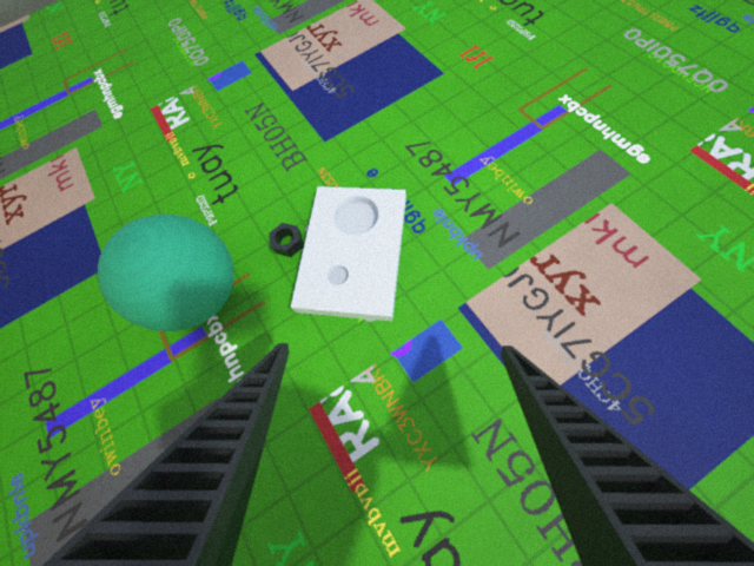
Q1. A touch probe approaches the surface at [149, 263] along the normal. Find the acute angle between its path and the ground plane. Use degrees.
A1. 66

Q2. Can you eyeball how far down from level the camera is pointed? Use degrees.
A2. 67

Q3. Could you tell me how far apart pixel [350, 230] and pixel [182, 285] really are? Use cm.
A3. 10.7

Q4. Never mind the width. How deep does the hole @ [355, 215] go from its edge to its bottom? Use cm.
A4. 0.8

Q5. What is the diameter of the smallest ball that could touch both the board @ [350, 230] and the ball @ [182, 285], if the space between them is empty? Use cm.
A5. 3.6

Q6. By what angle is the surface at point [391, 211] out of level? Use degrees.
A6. 0

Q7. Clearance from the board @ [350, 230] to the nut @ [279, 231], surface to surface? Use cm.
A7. 0.5

